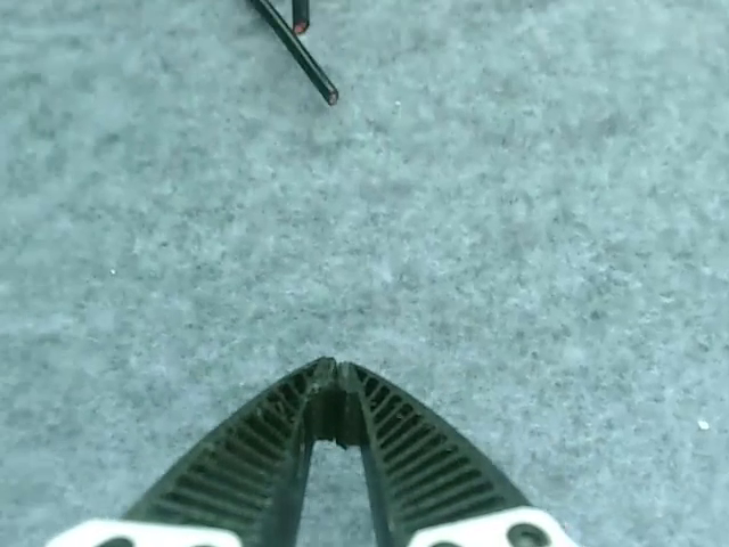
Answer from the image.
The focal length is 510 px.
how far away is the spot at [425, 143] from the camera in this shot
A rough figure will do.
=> approx. 14 cm
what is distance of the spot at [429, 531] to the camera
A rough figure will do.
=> approx. 8 cm
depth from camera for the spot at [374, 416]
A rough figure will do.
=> approx. 10 cm
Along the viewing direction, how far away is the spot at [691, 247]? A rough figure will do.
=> approx. 14 cm
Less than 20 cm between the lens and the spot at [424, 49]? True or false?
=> true
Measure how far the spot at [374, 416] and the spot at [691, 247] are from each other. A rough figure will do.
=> approx. 10 cm
